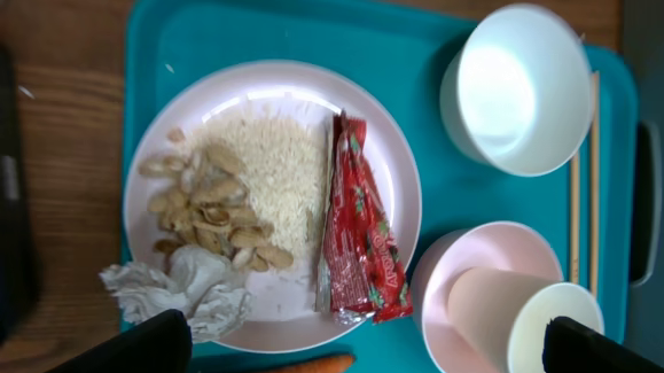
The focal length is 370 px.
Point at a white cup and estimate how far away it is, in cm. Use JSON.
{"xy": [506, 302], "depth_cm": 23.3}
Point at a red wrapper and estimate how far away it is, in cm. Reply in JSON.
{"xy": [360, 248], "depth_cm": 23.5}
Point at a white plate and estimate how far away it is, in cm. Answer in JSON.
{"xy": [294, 88], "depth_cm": 24.8}
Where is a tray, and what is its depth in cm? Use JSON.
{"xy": [200, 31], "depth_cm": 23.7}
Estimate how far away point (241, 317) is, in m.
0.213
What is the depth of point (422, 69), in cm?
28.8
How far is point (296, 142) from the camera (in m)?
0.250
